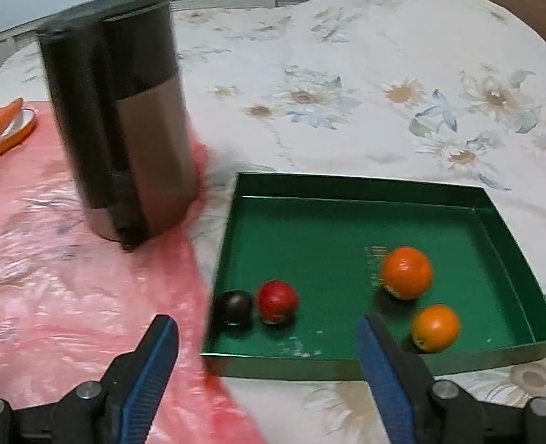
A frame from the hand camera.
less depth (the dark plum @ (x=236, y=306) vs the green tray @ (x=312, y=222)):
The dark plum
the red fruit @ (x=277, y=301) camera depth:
259 millimeters
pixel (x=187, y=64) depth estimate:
745 millimeters
